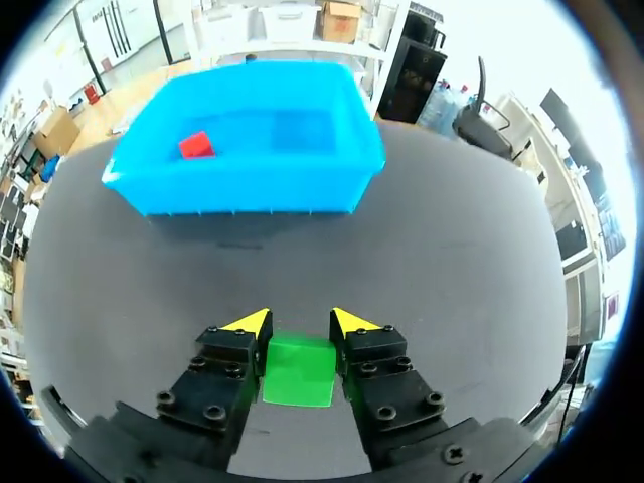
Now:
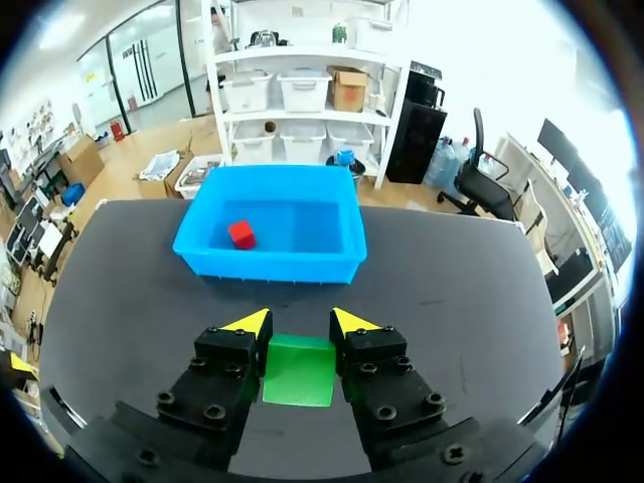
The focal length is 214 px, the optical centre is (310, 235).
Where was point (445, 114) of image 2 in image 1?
[444, 57]
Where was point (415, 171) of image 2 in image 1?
[408, 111]
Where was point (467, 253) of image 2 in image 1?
[488, 190]
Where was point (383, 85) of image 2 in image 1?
[378, 21]
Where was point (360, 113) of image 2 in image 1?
[352, 45]
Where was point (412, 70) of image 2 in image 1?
[411, 10]
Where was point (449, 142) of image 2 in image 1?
[447, 86]
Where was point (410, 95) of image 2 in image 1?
[407, 32]
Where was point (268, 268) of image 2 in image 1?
[228, 188]
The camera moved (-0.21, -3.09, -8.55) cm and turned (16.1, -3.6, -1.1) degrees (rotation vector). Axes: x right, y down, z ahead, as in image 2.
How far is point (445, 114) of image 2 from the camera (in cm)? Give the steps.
Match in image 1: (444, 57)
Lens distortion: too large to triangulate
Depth by eye ≈ 109.0 cm
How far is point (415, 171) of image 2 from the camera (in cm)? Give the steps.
Match in image 1: (408, 111)
Lens distortion: too large to triangulate
Depth by eye ≈ 150.8 cm
